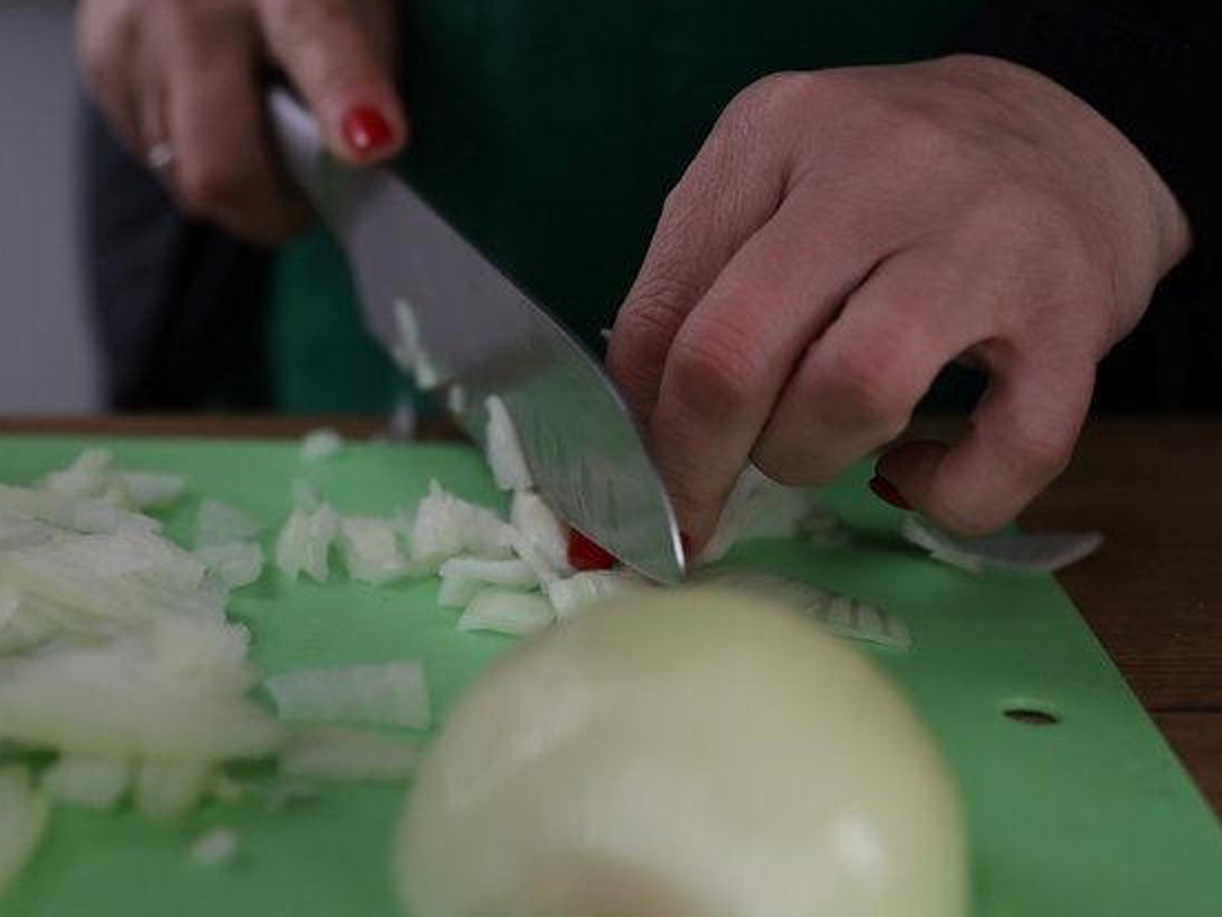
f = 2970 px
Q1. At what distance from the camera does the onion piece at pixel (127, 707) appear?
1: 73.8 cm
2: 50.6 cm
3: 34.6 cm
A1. 2

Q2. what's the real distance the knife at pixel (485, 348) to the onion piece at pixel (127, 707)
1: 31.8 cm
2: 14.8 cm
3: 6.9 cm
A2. 2

